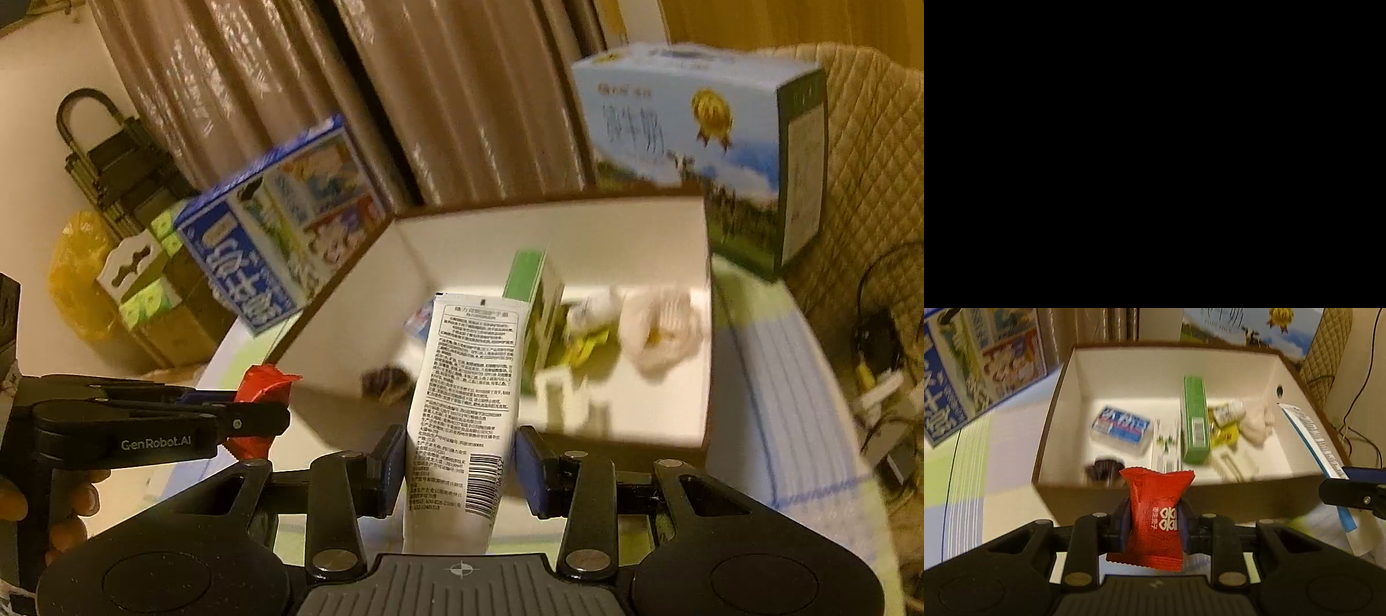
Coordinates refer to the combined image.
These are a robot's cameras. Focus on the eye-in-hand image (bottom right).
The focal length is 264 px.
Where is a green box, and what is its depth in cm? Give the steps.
Pixel: (1194, 421)
Endpoints: (1196, 465), (1196, 376)
Size in pixels = 465 - 376 = 89 px
Real size ≈ 12.6 cm
Distance from the camera = focal length · real size / size in pixels = 264 · 12.6 / 89 = 37.4 cm
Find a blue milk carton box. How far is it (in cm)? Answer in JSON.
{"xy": [964, 357], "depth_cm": 32.2}
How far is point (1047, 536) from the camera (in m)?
0.086
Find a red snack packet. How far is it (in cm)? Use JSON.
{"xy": [1154, 518], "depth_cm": 14.0}
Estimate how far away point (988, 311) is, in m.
0.311
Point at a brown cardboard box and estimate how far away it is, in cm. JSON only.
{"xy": [1256, 498], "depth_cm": 25.3}
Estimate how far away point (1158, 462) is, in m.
0.342
